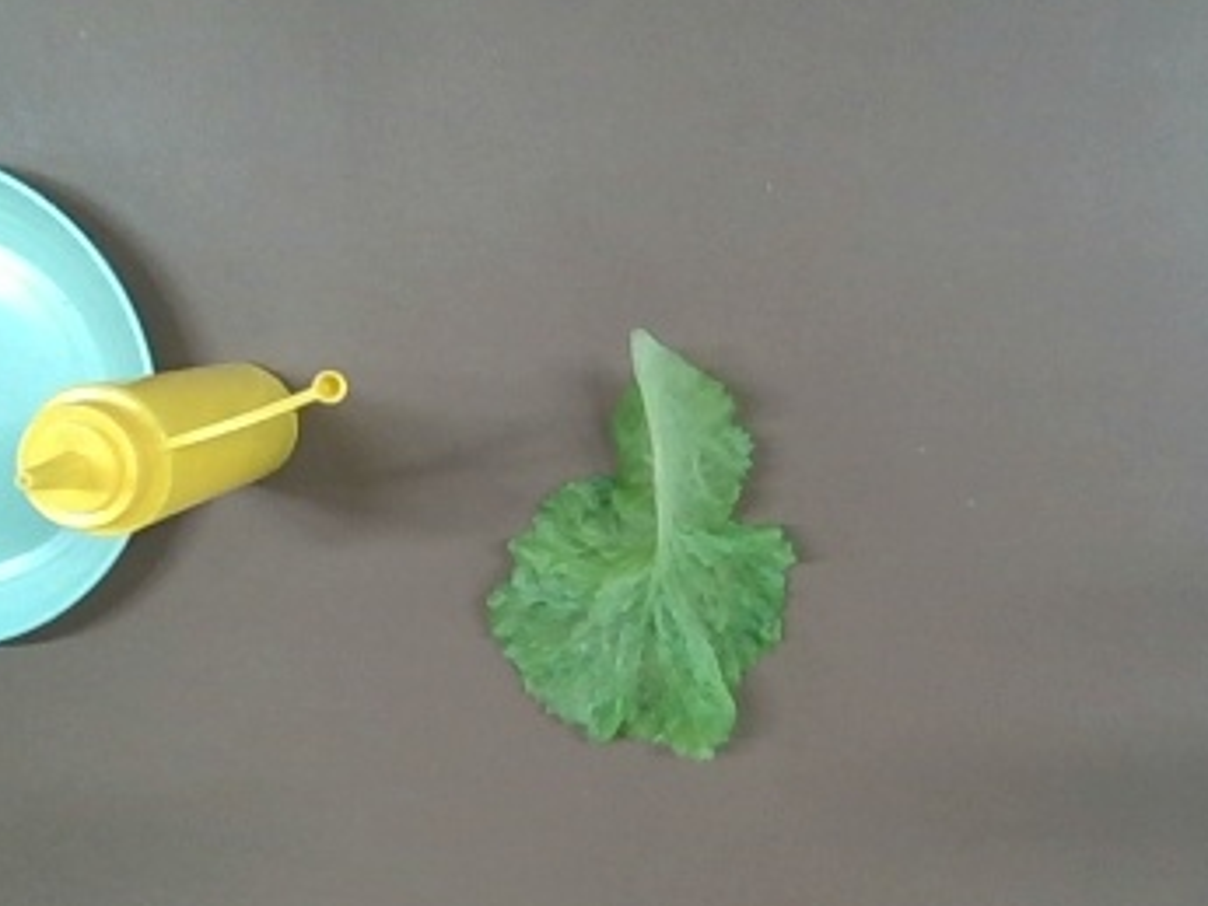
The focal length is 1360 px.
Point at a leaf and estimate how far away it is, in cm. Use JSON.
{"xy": [635, 610], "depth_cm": 54.8}
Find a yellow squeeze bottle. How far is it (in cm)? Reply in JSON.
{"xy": [131, 453], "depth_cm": 40.5}
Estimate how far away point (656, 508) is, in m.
0.538
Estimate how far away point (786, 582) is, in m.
0.556
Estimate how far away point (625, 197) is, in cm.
52.7
